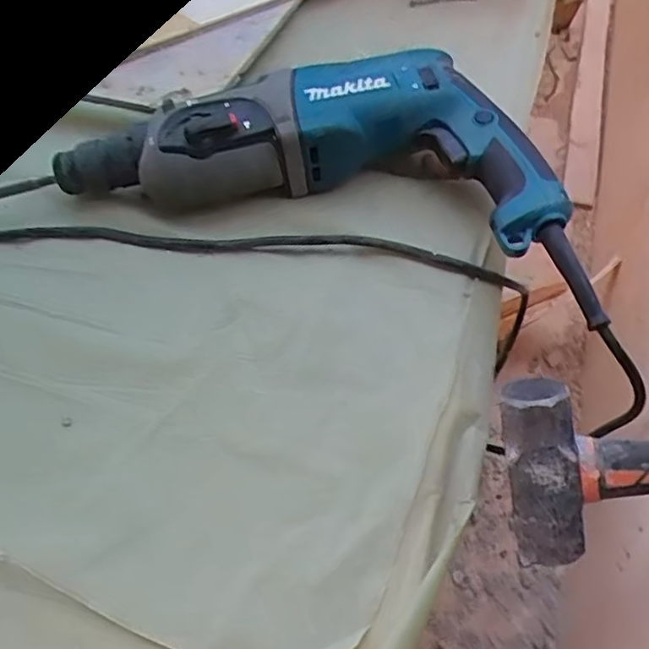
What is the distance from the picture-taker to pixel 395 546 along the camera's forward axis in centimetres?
37.4

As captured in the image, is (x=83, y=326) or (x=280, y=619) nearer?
(x=280, y=619)

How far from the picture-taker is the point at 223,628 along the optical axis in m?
0.349

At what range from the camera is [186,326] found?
46.4 cm

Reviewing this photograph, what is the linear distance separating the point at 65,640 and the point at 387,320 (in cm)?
28.4

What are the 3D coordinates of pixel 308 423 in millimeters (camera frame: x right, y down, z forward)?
(-11, 65, 422)

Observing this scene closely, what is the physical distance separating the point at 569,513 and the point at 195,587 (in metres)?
0.213

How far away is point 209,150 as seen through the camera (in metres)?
0.492

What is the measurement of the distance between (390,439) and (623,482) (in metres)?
0.138

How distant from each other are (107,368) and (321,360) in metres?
0.150

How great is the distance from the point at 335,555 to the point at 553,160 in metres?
0.792

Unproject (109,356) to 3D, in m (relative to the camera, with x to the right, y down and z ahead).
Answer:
(-0.153, 0.022, 0.455)

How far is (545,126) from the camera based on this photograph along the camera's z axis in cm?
101.5

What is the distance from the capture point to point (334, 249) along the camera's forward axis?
0.504 m

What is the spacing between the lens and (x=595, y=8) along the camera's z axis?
4.055 ft

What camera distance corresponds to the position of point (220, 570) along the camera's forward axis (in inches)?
14.42

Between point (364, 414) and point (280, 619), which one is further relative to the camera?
point (364, 414)

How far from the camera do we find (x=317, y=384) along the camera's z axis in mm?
438

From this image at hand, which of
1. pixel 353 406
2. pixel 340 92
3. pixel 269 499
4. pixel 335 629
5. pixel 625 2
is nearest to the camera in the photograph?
pixel 335 629

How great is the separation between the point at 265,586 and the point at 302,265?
237 millimetres

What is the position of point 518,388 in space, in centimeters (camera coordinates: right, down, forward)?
(10.9, 3.6, 36.0)

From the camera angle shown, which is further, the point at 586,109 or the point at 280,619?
the point at 586,109

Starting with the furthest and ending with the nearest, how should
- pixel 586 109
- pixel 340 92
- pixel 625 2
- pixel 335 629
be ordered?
pixel 625 2 > pixel 586 109 > pixel 340 92 > pixel 335 629
